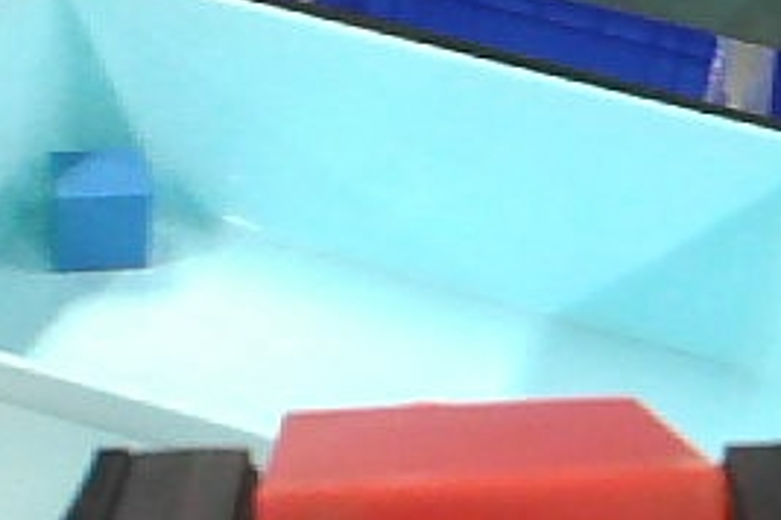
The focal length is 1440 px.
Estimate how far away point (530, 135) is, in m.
0.548
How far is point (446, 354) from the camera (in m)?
0.544
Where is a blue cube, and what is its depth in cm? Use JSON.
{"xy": [100, 191], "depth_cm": 54.3}
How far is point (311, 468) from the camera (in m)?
0.106
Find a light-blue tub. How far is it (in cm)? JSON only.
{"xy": [405, 220], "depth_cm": 57.7}
